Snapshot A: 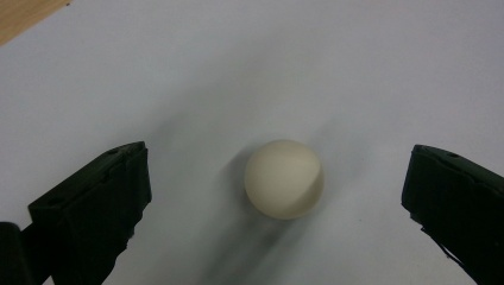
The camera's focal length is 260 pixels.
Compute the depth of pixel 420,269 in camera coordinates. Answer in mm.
140 mm
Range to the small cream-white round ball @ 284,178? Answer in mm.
116 mm
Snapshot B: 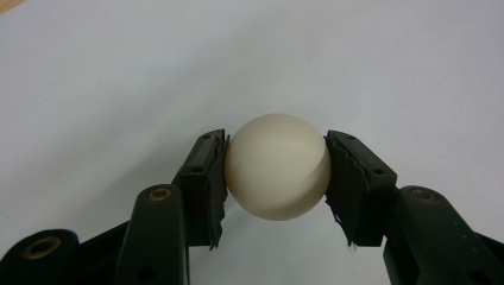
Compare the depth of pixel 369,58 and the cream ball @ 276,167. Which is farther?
pixel 369,58
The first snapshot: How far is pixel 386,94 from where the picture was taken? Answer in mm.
172 mm
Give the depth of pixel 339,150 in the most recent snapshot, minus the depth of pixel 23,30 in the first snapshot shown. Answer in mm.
-93 mm
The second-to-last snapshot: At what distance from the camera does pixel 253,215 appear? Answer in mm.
144 mm
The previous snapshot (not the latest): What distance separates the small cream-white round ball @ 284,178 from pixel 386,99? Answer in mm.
104 mm
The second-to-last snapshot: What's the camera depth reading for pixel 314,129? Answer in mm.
162 mm
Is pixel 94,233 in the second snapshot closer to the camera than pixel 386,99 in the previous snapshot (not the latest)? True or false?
true
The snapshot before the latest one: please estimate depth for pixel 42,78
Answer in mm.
163 mm
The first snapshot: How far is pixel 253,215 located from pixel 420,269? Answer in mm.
95 mm
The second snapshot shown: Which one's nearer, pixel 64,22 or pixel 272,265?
pixel 272,265
